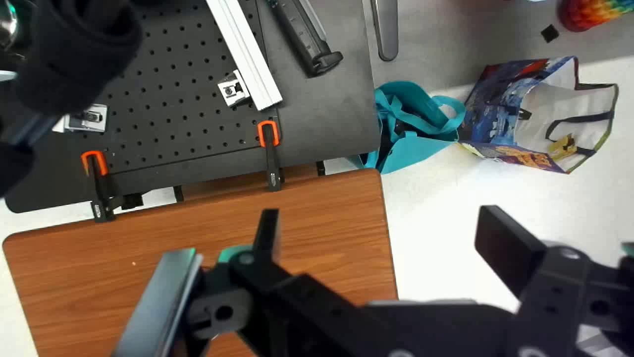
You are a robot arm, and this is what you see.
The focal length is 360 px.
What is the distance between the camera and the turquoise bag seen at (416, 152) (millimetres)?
about 1037 mm
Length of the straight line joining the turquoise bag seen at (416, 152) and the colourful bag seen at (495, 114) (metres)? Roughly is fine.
about 0.25 m
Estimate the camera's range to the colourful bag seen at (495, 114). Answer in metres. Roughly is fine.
about 1.04 m
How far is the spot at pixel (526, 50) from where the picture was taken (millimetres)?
about 1260 mm
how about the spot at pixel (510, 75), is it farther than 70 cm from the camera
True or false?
true
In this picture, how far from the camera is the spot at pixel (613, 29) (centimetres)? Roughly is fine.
about 126 cm
